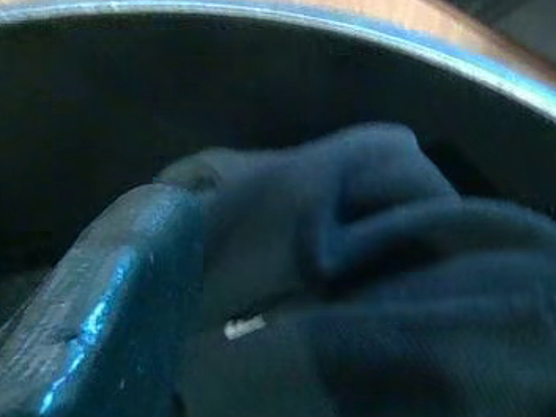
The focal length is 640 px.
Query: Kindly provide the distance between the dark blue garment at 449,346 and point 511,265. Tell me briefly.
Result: Straight line: 2.0 cm.
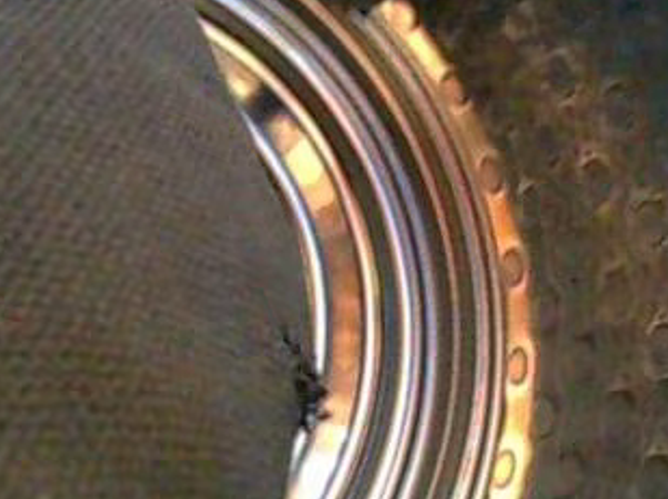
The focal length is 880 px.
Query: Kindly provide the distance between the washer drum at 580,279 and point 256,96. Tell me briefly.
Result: Straight line: 22.7 cm.
